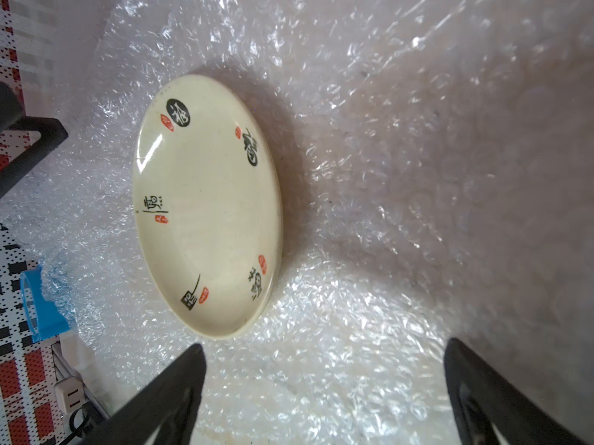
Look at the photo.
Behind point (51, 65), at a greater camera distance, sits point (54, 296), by 0.059 meters.
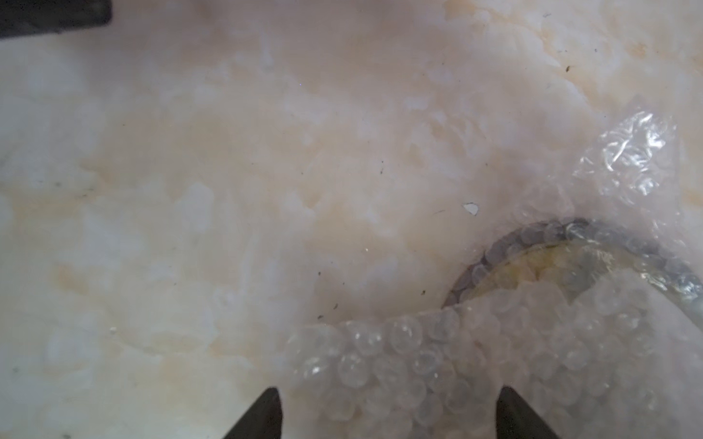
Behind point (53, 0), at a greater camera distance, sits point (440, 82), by 0.077 meters.
